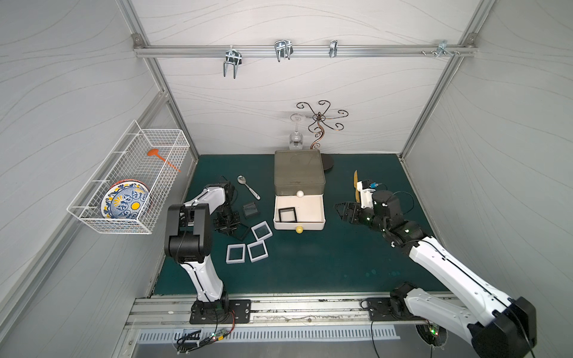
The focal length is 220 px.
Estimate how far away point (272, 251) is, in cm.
89.7
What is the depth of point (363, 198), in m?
0.701
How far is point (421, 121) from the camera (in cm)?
107.3
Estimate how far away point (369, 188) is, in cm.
69.7
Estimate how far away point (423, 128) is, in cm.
110.3
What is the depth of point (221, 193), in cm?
70.1
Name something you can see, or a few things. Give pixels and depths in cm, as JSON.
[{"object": "three-tier drawer organizer", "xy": [300, 183], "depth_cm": 85.3}, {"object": "ornate metal cup stand", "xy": [316, 127], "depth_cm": 87.2}, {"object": "clear wine glass", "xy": [295, 138], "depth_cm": 97.1}, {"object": "metal spoon", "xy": [240, 179], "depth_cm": 111.0}]
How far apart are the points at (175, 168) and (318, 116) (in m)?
0.592
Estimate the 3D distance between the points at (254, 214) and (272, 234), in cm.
13.1
